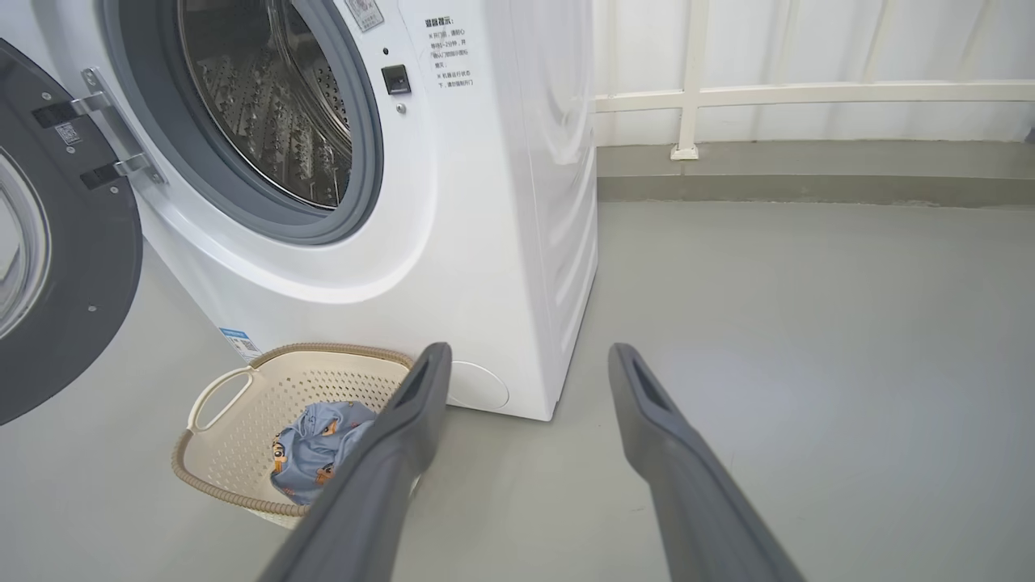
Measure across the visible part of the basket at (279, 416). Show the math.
True size ≈ 23.1 cm
Endpoints: (219, 499), (332, 344)
Size in the image = √((332 − 219)² + (499 − 344)²) = 192 px
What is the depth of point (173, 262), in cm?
58.2
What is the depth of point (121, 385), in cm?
79.3
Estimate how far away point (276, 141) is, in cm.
53.6
